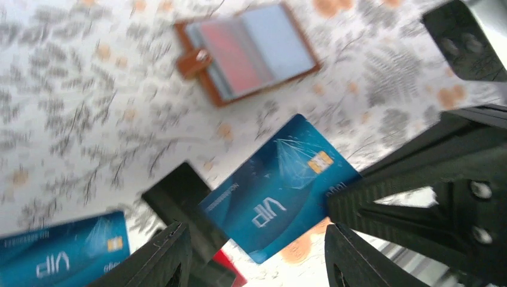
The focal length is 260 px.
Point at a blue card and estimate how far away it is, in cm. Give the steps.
Location: (265, 206)
Edges: (250, 158), (312, 226)
Span in the image = sqrt((312 - 250)^2 + (226 - 158)^2) = 92 px
Physical span ≈ 5.2 cm
Depth = focal length * physical span / span in the image = 260 * 5.2 / 92 = 14.7 cm
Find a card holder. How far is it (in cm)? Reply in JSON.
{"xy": [250, 66], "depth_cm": 28.7}
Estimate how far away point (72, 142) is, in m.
0.22
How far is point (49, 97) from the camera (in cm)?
22.6
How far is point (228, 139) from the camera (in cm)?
27.3
